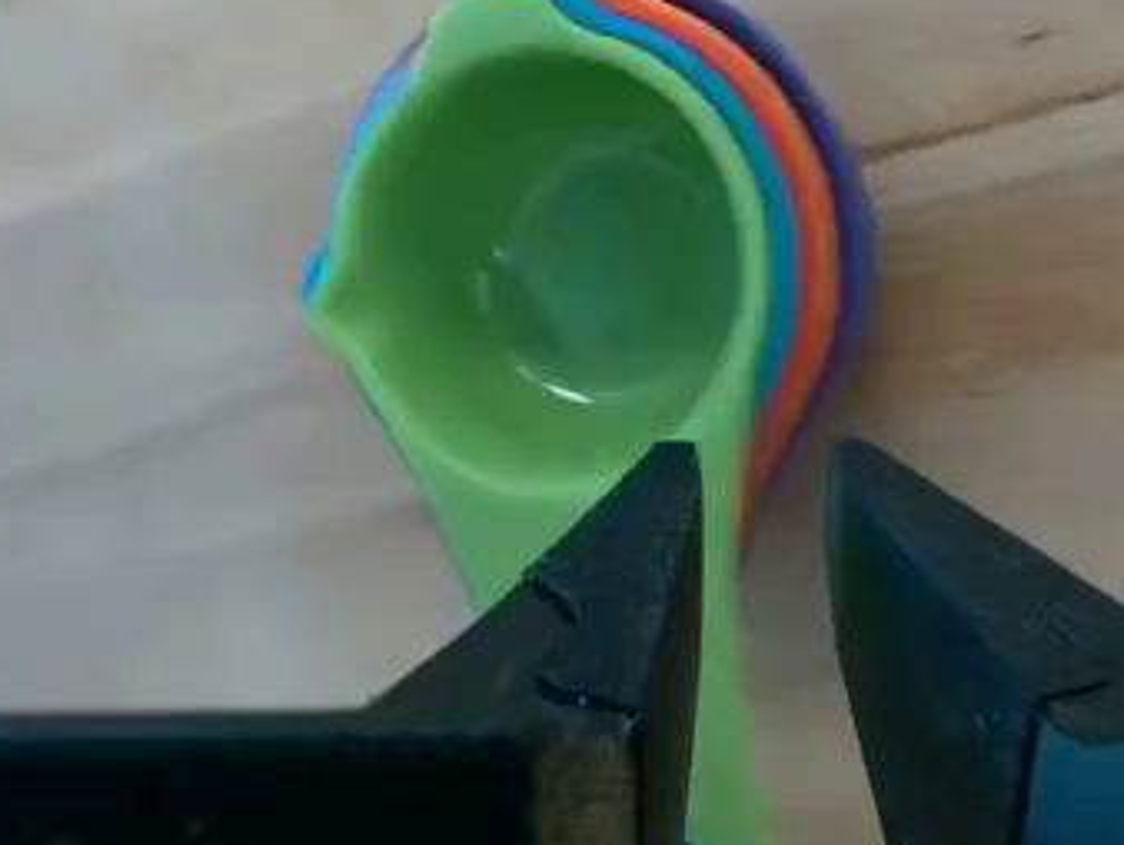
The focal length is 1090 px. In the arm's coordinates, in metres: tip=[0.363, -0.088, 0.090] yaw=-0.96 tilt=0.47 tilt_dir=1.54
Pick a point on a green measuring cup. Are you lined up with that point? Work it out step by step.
Green measuring cup: pixel (540, 291)
Where the gripper would land: (933, 356)
Error right in the image ≈ -0.056 m
Error up in the image ≈ 0.015 m
Image right, in the arm's axes = (cos(yaw), sin(yaw)) = (cos(-0.96), sin(-0.96)) = (0.574, -0.819)
Image up, in the arm's axes = (-sin(yaw), cos(yaw)) = (0.819, 0.574)
Move = error right × image right + error up × image up = -0.056 × (0.574, -0.819) + 0.015 × (0.819, 0.574) = (-0.020, 0.054) m
Target = tip + move = (0.363, -0.088) + (-0.020, 0.054) = (0.343, -0.034) m
Length of the move = √((-0.020)² + 0.054²) = 0.058 m
Lined up (within 0.02 m)? 0.058 ≥ 0.02, so no
